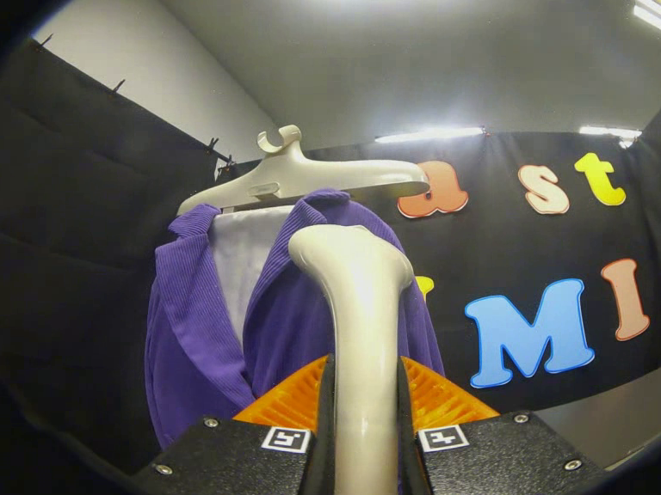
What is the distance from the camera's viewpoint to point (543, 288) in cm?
62.8

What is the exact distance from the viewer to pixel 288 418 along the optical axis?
84 millimetres

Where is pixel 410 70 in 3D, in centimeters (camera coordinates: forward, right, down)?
(190.9, 64.6, -175.4)

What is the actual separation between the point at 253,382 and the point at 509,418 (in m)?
0.234

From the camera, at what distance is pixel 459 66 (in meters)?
1.724

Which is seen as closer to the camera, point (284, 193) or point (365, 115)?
point (284, 193)

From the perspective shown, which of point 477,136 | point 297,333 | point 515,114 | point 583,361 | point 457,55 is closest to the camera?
point 297,333

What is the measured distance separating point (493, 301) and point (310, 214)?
0.656 metres

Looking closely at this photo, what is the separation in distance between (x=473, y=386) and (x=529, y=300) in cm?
31.6

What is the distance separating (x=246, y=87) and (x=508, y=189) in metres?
2.531

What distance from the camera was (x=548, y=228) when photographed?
68.9 centimetres

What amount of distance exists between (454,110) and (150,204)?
275.3 centimetres

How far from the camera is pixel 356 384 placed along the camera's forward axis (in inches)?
4.46

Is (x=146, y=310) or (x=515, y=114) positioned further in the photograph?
(x=515, y=114)

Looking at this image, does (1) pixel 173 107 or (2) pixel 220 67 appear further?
(2) pixel 220 67

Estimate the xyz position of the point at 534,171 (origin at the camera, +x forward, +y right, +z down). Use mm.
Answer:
(785, 727, -312)

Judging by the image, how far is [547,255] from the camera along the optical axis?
0.659m

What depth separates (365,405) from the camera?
0.340 ft

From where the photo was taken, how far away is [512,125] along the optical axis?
89.30 inches

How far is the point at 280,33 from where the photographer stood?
1528 mm

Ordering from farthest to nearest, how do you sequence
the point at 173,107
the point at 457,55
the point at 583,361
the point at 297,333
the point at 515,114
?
the point at 515,114, the point at 457,55, the point at 173,107, the point at 583,361, the point at 297,333

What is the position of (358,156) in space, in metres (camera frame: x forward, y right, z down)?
(1.064, 0.105, -0.413)

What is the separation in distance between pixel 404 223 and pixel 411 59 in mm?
1948
